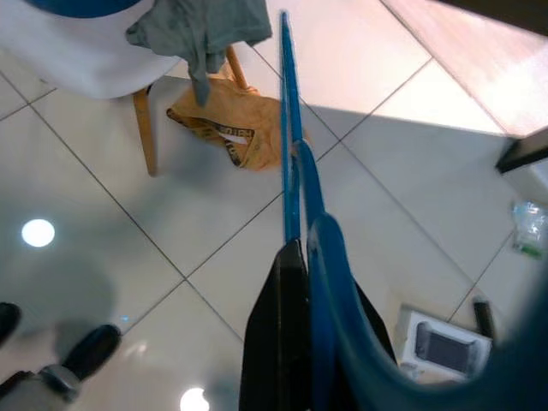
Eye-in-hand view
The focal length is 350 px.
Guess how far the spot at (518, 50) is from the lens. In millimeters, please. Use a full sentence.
The spot at (518, 50) is at a depth of 1205mm.

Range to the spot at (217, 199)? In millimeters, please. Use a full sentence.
From where the picture was taken, the spot at (217, 199) is about 856mm away.

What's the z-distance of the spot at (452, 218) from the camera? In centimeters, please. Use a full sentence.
The estimated depth of the spot at (452, 218) from the camera is 96.9cm.

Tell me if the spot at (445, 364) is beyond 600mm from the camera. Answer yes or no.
Yes.

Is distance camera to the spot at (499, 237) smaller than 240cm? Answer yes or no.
Yes.

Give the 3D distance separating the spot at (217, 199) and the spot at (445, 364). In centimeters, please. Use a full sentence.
The distance of the spot at (217, 199) from the spot at (445, 364) is about 67.5cm.

